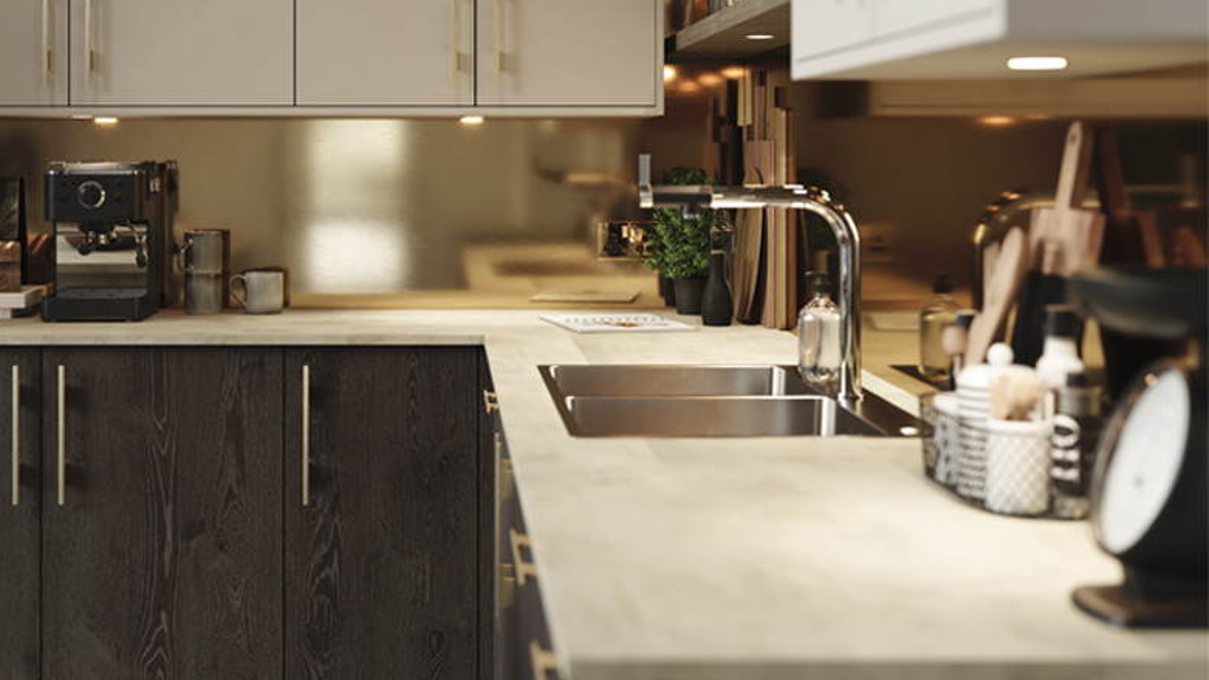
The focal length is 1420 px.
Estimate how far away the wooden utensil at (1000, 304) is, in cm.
166.4
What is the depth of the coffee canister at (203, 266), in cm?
351.6
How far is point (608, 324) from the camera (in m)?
3.33
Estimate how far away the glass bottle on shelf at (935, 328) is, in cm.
224.6
